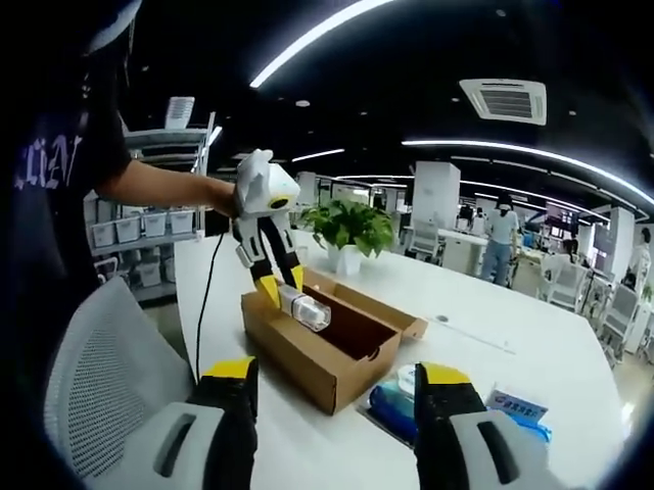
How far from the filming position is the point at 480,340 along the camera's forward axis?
446 millimetres

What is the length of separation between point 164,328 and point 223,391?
2.062 m

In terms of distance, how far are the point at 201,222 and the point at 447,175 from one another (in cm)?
540.0

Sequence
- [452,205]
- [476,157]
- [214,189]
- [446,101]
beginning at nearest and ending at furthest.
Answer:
[214,189], [446,101], [476,157], [452,205]

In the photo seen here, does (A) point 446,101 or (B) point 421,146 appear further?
(B) point 421,146

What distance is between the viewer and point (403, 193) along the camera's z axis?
18.131 ft

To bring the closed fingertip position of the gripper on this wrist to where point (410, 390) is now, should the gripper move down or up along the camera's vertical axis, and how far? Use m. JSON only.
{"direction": "down", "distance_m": 0.112}

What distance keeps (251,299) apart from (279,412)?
0.255 metres

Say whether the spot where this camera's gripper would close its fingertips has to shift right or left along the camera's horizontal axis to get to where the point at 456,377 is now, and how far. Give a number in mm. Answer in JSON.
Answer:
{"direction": "right", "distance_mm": 40}

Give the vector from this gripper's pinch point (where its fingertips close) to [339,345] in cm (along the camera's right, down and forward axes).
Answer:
(-0.7, 11.6, 29.8)

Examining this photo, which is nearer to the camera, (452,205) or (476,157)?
(476,157)

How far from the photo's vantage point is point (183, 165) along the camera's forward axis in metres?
2.800

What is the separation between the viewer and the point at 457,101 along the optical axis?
78.21 inches

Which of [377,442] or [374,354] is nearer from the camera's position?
[377,442]

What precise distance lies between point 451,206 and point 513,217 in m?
3.217

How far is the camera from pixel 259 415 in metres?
0.237

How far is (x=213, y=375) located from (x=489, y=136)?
173.41 inches

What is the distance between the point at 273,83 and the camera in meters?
2.103

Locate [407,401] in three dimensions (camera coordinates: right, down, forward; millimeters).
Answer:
(91, 181, 230)

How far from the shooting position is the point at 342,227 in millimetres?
771

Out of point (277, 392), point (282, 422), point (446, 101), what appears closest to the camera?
point (282, 422)

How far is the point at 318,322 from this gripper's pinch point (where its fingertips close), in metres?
0.116

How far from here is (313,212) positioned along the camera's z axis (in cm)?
84.1

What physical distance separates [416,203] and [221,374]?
19.336 feet

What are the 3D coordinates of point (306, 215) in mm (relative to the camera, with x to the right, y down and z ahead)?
(-127, -190, 845)

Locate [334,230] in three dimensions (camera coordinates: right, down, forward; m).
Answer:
(-0.011, -0.124, 0.804)

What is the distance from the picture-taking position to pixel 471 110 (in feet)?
6.813
